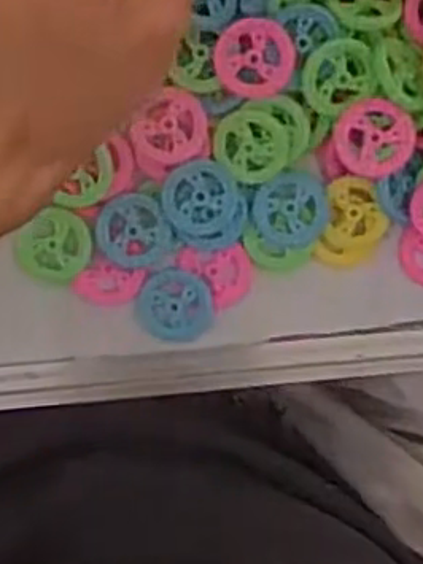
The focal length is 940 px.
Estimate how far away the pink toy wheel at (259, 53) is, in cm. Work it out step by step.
Opposite edges: (212, 57), (297, 57)
Physical size ≈ 3.2 cm
Size in pixels = 297 - 212 = 85 px
Depth = focal length * physical size / size in pixels = 940 * 3.2 / 85 = 35.4 cm
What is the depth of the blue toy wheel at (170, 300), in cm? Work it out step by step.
Opposite edges: (134, 304), (213, 305)
Physical size ≈ 3.2 cm
Size in pixels = sqrt((213 - 134)^2 + (305 - 304)^2) = 79 px
Depth = focal length * physical size / size in pixels = 940 * 3.2 / 79 = 38.1 cm
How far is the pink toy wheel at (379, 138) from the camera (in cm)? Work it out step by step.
Opposite edges: (331, 138), (416, 138)
Physical size ≈ 3.3 cm
Size in pixels = 416 - 331 = 85 px
Depth = focal length * physical size / size in pixels = 940 * 3.3 / 85 = 36.5 cm
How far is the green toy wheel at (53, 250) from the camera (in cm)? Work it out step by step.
Opposite edges: (13, 245), (93, 245)
Physical size ≈ 3.2 cm
Size in pixels = 93 - 13 = 80 px
Depth = focal length * physical size / size in pixels = 940 * 3.2 / 80 = 37.6 cm
